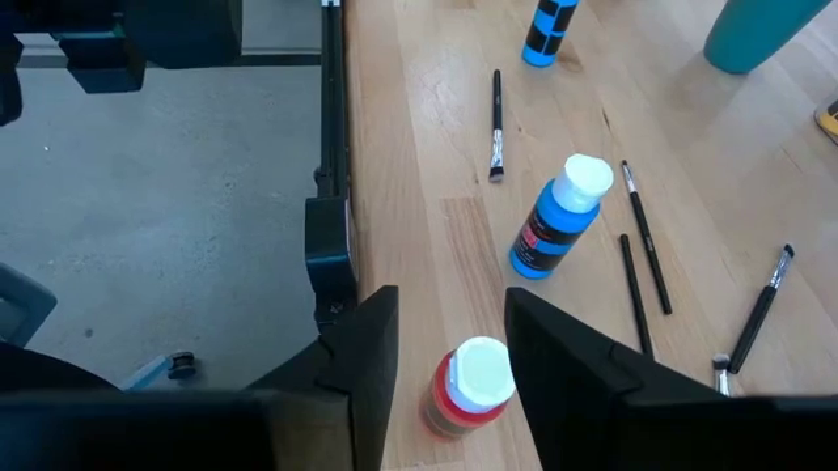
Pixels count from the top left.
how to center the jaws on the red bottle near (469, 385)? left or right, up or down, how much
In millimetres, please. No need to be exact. 9 to the right; 55 down
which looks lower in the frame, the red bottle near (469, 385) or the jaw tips the red bottle near (469, 385)
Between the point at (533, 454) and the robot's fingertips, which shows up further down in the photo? the point at (533, 454)
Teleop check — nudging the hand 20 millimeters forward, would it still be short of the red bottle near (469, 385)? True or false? true
